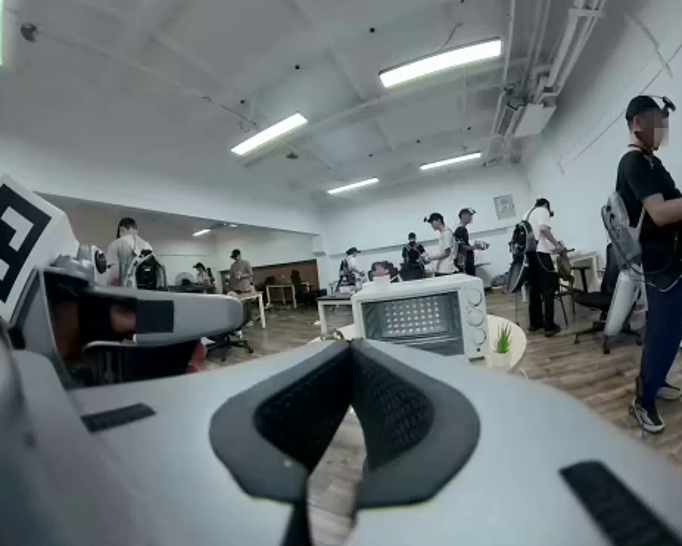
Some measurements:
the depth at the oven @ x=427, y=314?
91.4 centimetres
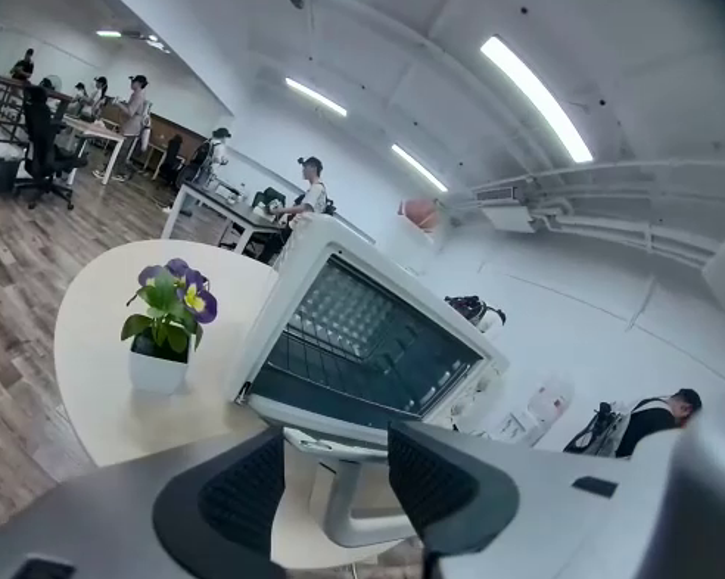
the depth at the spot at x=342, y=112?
333.3 centimetres
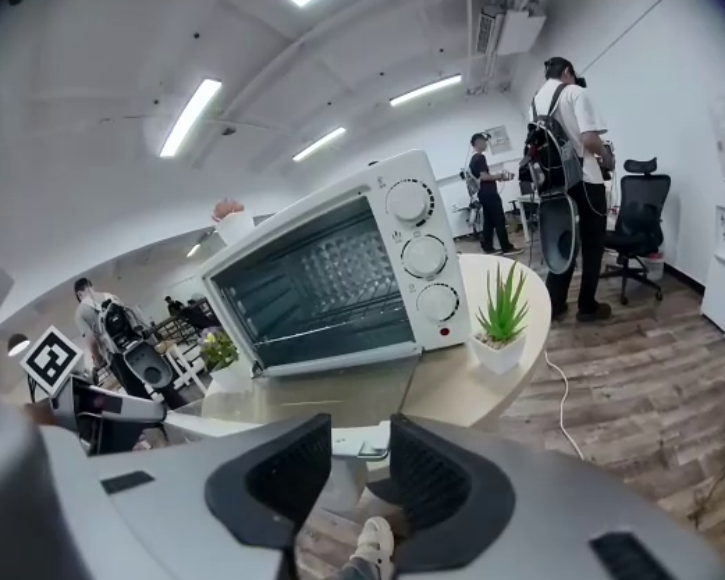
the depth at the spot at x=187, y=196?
289.0 centimetres
